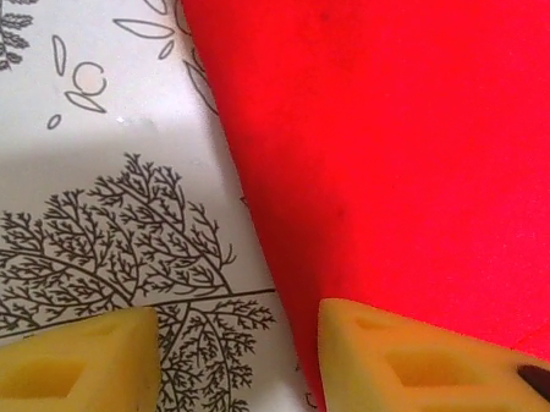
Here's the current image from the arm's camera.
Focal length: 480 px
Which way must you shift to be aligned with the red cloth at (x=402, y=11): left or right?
Right

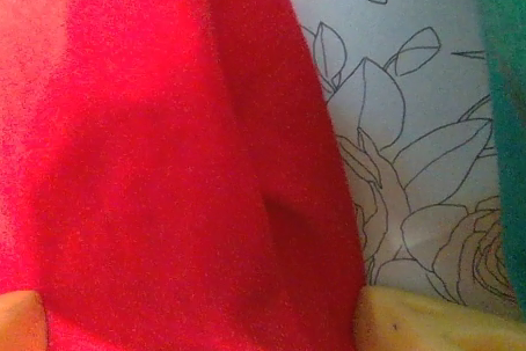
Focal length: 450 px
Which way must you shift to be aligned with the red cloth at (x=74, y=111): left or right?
Left

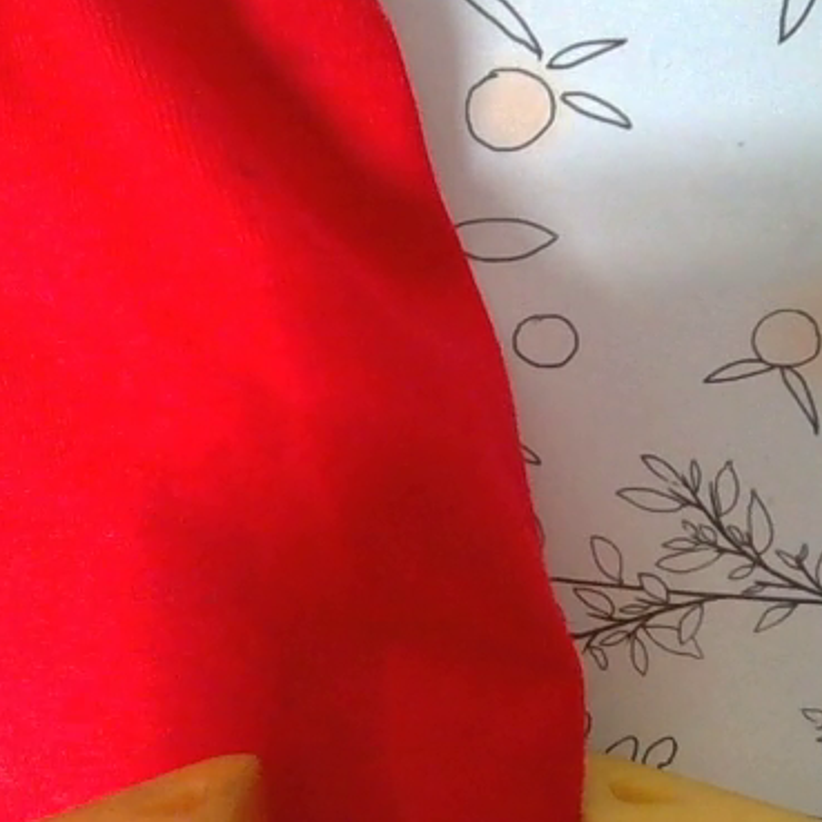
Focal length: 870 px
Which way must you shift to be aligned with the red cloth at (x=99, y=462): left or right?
Left

